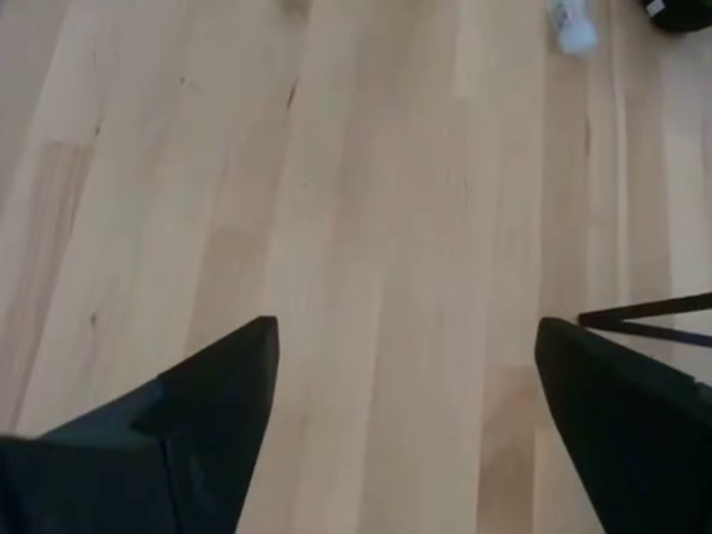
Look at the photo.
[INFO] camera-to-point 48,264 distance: 34.6 cm
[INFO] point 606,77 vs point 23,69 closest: Point 23,69
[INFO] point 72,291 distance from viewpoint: 34.5 cm
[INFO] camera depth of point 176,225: 37.1 cm
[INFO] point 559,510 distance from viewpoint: 38.4 cm
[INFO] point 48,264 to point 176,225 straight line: 9.0 cm
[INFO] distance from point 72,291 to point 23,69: 18.0 cm
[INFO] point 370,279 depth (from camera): 39.4 cm
